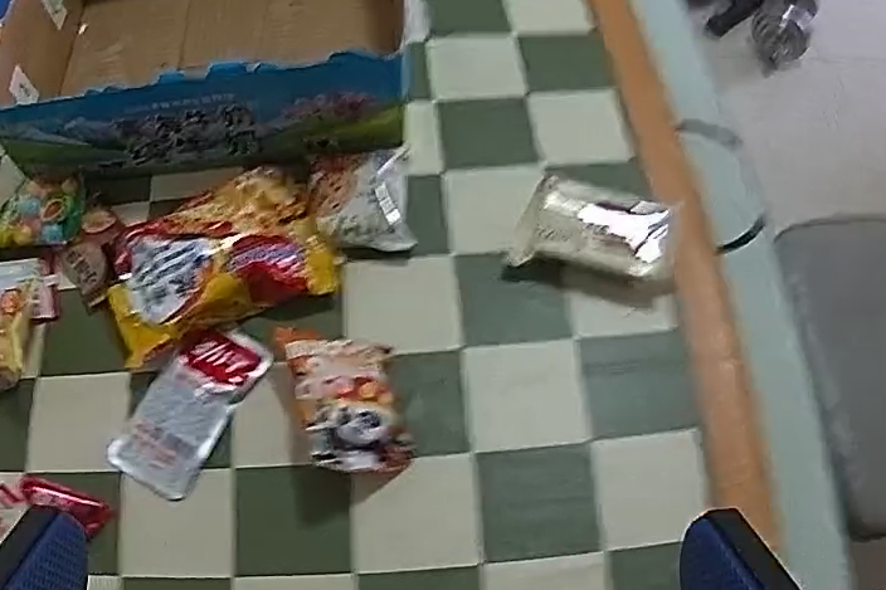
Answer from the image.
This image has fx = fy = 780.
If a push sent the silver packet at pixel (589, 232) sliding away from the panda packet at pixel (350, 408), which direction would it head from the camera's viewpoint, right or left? Right.
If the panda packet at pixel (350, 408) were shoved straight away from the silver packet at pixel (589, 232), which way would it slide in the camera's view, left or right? Left.
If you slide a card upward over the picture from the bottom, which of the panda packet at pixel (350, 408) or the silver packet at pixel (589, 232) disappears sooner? The panda packet.
